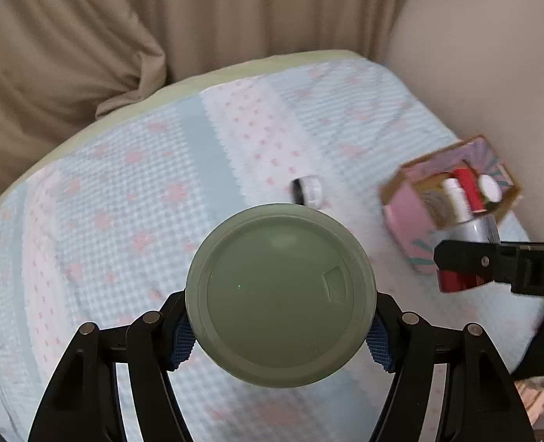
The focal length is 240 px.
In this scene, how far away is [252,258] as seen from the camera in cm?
8.2

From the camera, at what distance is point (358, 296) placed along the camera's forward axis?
0.077 meters

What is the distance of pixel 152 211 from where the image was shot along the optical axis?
0.367 metres

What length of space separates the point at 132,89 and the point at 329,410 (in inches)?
32.22

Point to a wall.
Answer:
[476,49]

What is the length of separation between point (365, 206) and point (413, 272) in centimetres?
13.4

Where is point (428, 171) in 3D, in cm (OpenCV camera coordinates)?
(28.4, -8.8, 36.3)

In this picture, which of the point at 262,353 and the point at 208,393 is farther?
the point at 208,393

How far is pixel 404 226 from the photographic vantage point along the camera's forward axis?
13.52 inches

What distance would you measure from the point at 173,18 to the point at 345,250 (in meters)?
0.676

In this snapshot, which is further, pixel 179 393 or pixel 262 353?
pixel 179 393

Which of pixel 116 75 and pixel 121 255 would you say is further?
pixel 116 75

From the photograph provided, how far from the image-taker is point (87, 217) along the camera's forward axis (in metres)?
0.357

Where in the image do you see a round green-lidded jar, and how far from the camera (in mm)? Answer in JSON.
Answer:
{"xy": [281, 296], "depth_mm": 78}

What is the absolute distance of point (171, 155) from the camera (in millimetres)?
419

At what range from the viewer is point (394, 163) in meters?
0.414

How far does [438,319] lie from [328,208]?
259 mm

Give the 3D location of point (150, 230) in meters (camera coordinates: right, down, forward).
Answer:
(-0.197, 0.017, 0.352)

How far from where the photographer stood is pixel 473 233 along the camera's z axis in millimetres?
90
